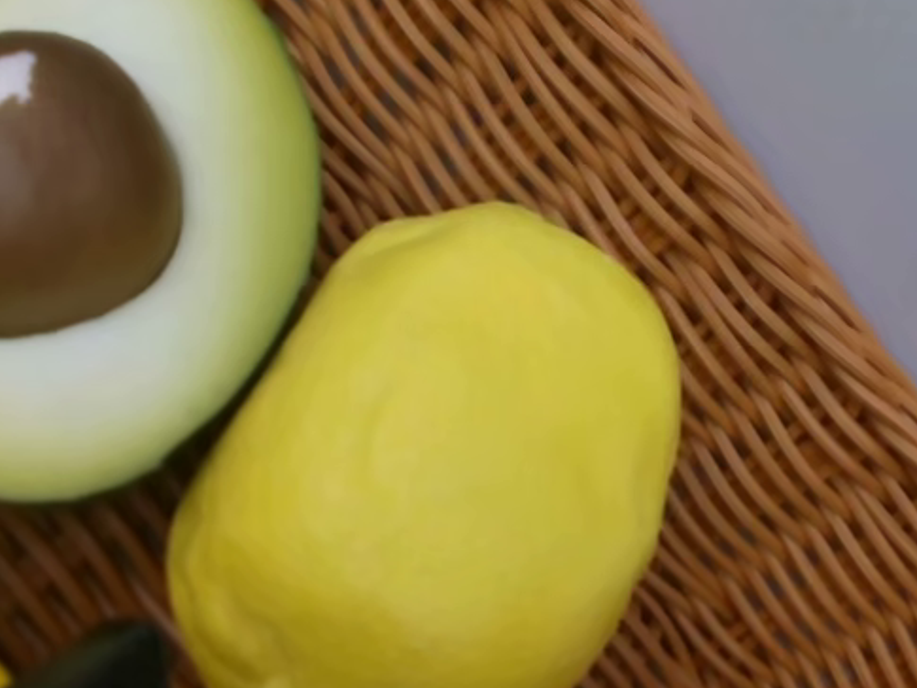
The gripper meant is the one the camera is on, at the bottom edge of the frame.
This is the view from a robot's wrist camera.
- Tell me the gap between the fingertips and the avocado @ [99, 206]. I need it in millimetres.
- 80 millimetres
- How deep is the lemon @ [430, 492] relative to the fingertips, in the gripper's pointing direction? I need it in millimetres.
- 20 millimetres
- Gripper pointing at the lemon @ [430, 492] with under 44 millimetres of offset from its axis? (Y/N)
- Y
